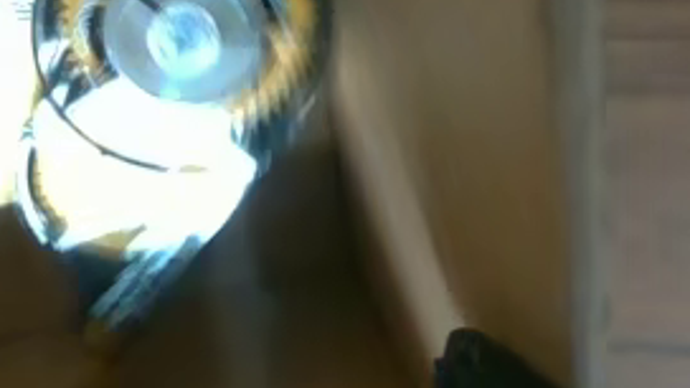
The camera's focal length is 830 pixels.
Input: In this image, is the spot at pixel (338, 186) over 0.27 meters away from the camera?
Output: No
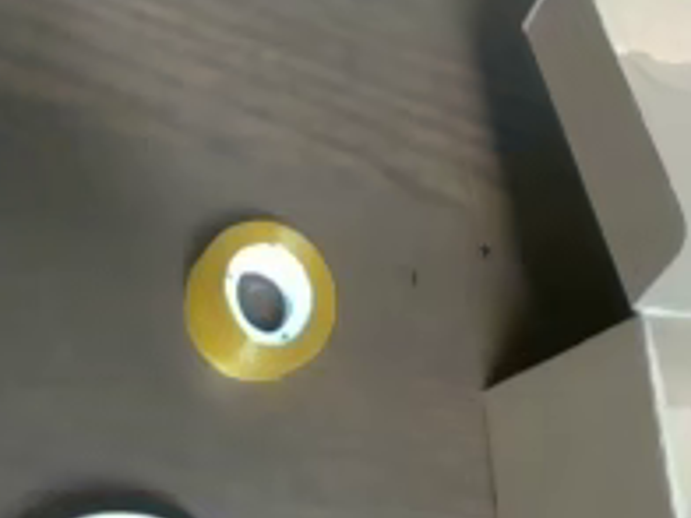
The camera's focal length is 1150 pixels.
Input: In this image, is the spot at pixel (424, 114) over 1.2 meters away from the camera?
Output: No
